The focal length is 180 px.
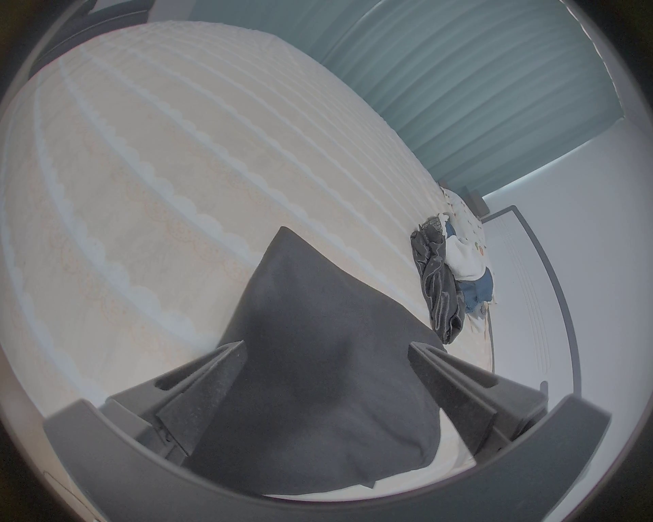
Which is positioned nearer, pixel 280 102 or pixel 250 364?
pixel 250 364

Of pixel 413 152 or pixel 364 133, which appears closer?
pixel 364 133

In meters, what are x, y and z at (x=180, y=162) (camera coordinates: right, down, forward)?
(-0.139, -0.095, 0.125)

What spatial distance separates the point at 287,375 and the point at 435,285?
1.039 ft

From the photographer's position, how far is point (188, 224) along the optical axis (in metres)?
0.119

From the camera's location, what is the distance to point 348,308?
16.7cm

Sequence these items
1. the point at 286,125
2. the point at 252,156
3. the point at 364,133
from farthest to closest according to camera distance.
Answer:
the point at 364,133 > the point at 286,125 > the point at 252,156

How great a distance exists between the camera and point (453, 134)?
0.966m

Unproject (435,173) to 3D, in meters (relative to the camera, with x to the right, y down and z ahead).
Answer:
(0.950, -0.758, 1.270)

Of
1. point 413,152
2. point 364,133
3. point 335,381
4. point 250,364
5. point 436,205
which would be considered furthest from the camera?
point 413,152

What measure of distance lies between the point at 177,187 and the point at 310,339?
6.84 inches

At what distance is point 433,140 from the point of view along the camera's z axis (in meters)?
1.062

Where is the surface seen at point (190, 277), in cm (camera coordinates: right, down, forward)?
(-9.8, 1.2, 11.0)

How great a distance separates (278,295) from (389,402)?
16.0cm

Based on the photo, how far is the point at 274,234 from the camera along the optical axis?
16.6 cm

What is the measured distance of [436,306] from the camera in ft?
0.970

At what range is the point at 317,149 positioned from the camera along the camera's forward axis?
0.878 ft

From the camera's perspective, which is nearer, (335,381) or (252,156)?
(335,381)

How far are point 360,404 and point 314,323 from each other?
0.089 m

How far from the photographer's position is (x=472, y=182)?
1205 mm

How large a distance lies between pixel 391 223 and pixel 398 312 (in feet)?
0.623

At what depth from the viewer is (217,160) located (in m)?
0.151

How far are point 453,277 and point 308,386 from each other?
15.55 inches
